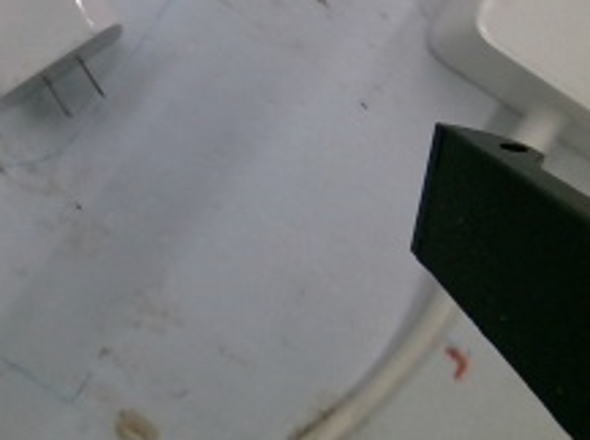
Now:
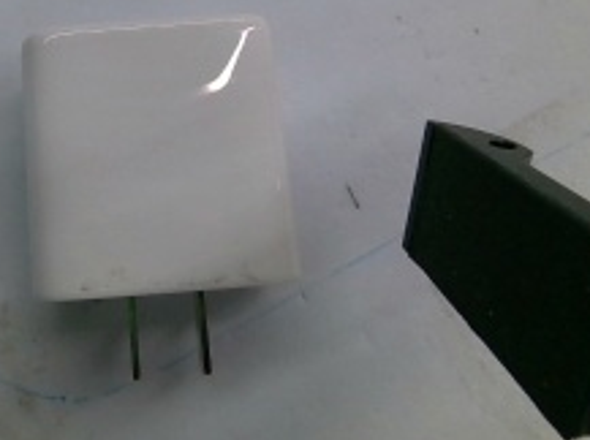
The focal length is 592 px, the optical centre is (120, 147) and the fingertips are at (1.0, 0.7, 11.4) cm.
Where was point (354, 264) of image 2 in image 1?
[168, 7]
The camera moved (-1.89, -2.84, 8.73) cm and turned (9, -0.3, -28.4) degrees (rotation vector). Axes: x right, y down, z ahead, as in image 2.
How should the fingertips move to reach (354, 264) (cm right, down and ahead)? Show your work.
Match in image 1: (168, 7)
Lens distortion: small
With the camera's turn undone = (168, 7) rotated by (-9, 0.3, 28.4) degrees = (207, 138)
Shift in x = 207 - 354 = -147 px
Pixels from centre = 207 - 120 = 87 px
Depth = (focal length * move right - pixels from centre * move ahead) / shift = (592 * (-1.89) - 87 * 8.73) / (-147) = (-1118.88 - 759.51) / (-147) = -1878.39 / (-147) = 12.8 cm
Right of the camera = (x - centre x) * depth / focal length = (354 - 120) * 12.8 / 592 = 5.1 cm
Down from the camera = (y - centre y) * depth / focal length = (264 - 147) * 12.8 / 592 = 2.5 cm
Offset = (right, down, depth) - fingertips = (5.1, 2.5, 12.8) - (1.0, 0.7, 11.4) = (4.1, 1.8, 1.4) cm
Would closing now pinch that exact spot? no
